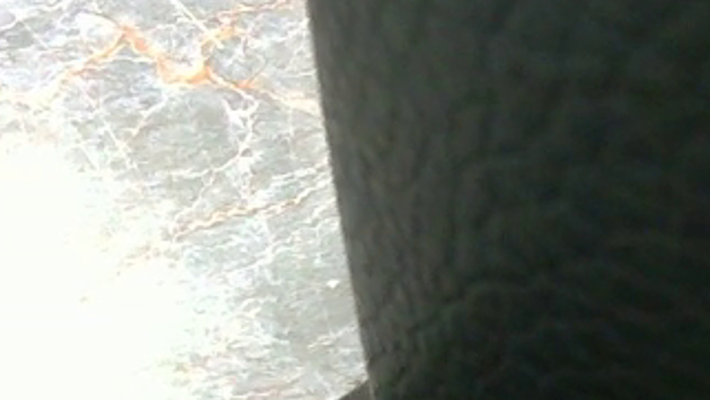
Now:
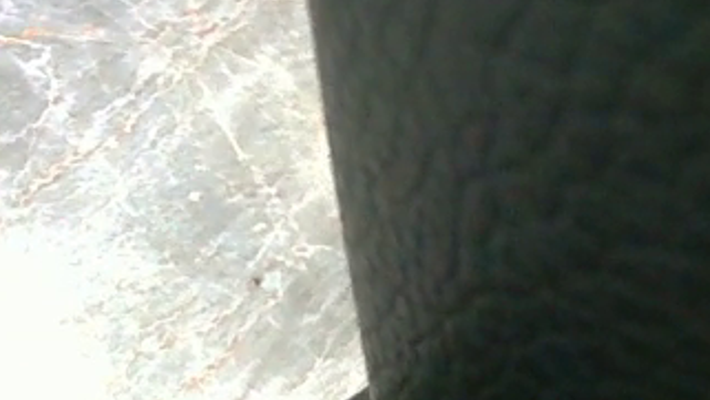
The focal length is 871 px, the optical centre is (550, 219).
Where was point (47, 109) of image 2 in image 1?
[233, 158]
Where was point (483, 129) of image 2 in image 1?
moved
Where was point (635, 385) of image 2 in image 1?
on the gripper
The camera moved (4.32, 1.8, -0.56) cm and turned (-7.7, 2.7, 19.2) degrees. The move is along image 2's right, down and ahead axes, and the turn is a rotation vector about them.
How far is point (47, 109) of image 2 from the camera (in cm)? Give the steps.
Match in image 1: (233, 158)
Lens distortion: small
Corrected for the turn = (233, 158) rotated by (7.7, -2.7, -19.2) degrees = (161, 157)
Shift in x = 161 - 47 = 114 px
Pixels from centre = 161 - 550 = -389 px
Depth = (focal length * move right - pixels from centre * move ahead) / shift = (871 * 4.32 - (-389) * (-0.56)) / 114 = (3762.72 - 217.84) / 114 = 3544.88 / 114 = 31.1 cm
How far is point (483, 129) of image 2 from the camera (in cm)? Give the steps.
Match in image 1: it moved, so can't triangulate
Depth by eye: about 5.4 cm
